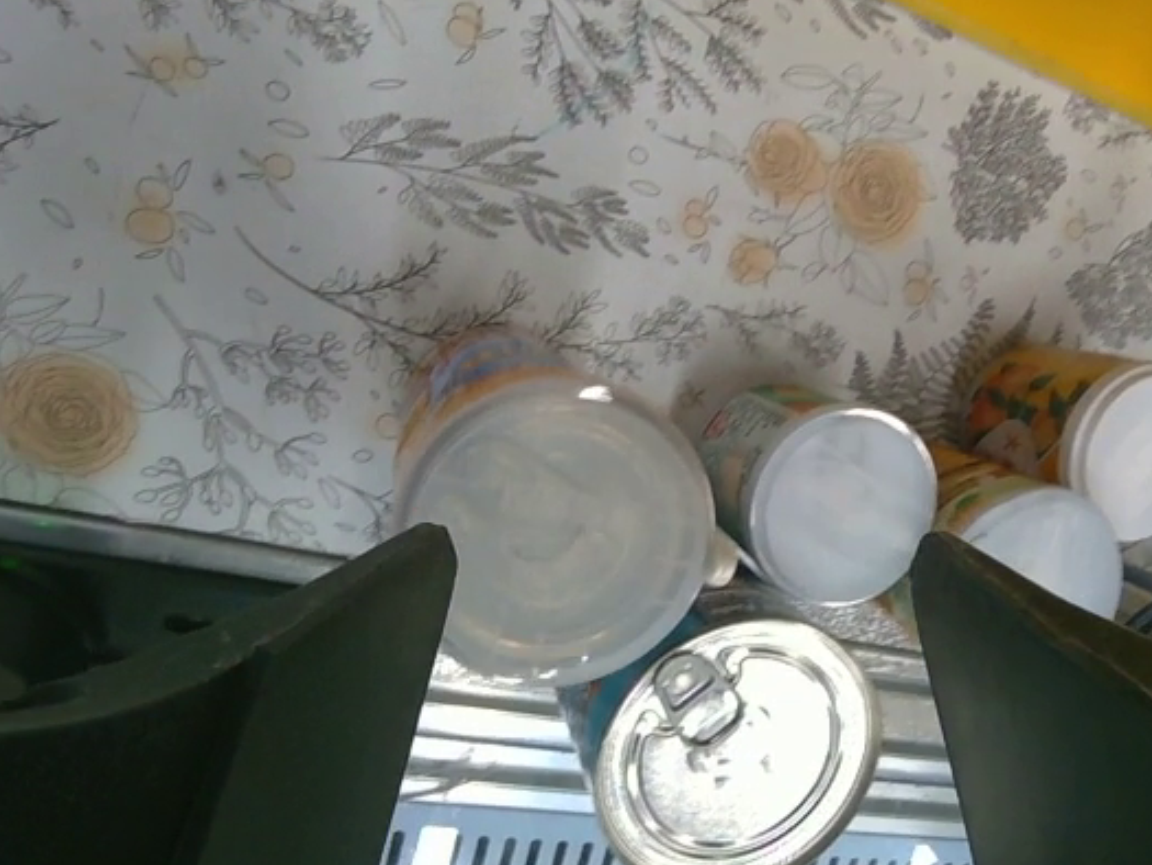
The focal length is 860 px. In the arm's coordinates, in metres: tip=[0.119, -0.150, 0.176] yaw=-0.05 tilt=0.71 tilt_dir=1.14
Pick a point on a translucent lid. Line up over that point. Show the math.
Translucent lid: pixel (573, 503)
Spot straight below the gripper: (628, 505)
Gap right in the picture ~ -0.011 m
Gap up in the picture ~ 0.001 m
Picture right, in the arm's axes = (cos(yaw), sin(yaw)) = (cos(-0.05), sin(-0.05)) = (0.999, -0.050)
Picture up, in the arm's axes = (-sin(yaw), cos(yaw)) = (0.050, 0.999)
Move = gap right * picture right + gap up * picture up = -0.011 * (0.999, -0.050) + 0.001 * (0.050, 0.999) = (-0.011, 0.002) m
Target = tip + move = (0.119, -0.150) + (-0.011, 0.002) = (0.108, -0.148) m
Length of the move = sqrt((-0.011)**2 + 0.002**2) = 0.011 m
Lined up before moving (within 0.02 m)? 0.011 < 0.02, so yes
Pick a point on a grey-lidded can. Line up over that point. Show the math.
Grey-lidded can: pixel (740, 749)
Spot straight below the gripper: (628, 505)
Gap right in the picture ~ 0.040 m
Gap up in the picture ~ -0.084 m
Picture right, in the arm's axes = (cos(yaw), sin(yaw)) = (cos(-0.05), sin(-0.05)) = (0.999, -0.050)
Picture up, in the arm's axes = (-sin(yaw), cos(yaw)) = (0.050, 0.999)
Move = gap right * picture right + gap up * picture up = 0.040 * (0.999, -0.050) + (-0.084) * (0.050, 0.999) = (0.036, -0.086) m
Target = tip + move = (0.119, -0.150) + (0.036, -0.086) = (0.155, -0.236) m
Length of the move = sqrt(0.036**2 + (-0.086)**2) = 0.093 m
Lined up before moving (within 0.02 m)? 0.093 >= 0.02, so no
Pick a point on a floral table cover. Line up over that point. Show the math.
Floral table cover: pixel (301, 145)
Spot straight below the gripper: (628, 505)
Gap right in the picture ~ -0.070 m
Gap up in the picture ~ 0.085 m
Picture right, in the arm's axes = (cos(yaw), sin(yaw)) = (cos(-0.05), sin(-0.05)) = (0.999, -0.050)
Picture up, in the arm's axes = (-sin(yaw), cos(yaw)) = (0.050, 0.999)
Move = gap right * picture right + gap up * picture up = -0.070 * (0.999, -0.050) + 0.085 * (0.050, 0.999) = (-0.066, 0.088) m
Target = tip + move = (0.119, -0.150) + (-0.066, 0.088) = (0.053, -0.062) m
Length of the move = sqrt((-0.066)**2 + 0.088**2) = 0.110 m
Lined up before moving (within 0.02 m)? 0.110 >= 0.02, so no
